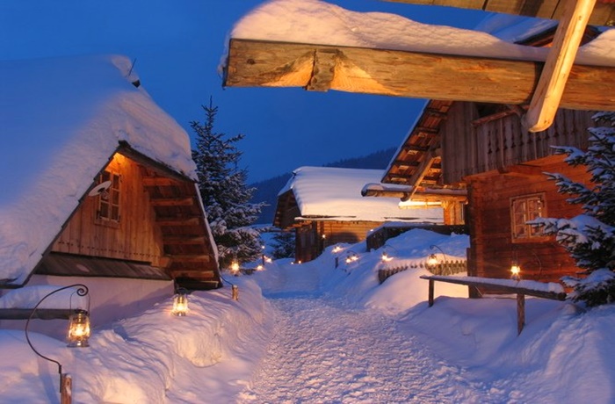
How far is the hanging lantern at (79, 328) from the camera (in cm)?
494.5
